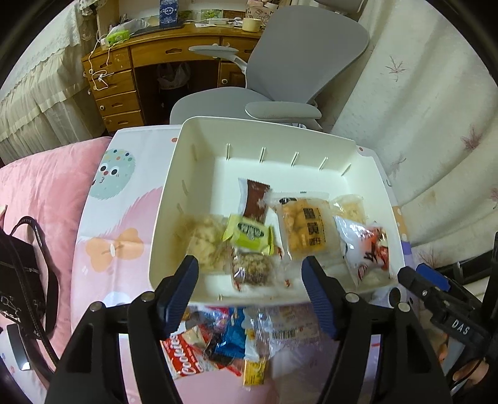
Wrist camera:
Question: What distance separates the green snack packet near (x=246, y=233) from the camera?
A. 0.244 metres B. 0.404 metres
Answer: A

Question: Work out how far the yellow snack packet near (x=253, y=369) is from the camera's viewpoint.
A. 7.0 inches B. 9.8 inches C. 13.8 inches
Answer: A

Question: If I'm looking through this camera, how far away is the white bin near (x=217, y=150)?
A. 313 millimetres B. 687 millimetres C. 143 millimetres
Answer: A

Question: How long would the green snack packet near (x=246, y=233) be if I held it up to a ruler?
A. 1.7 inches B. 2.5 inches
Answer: B

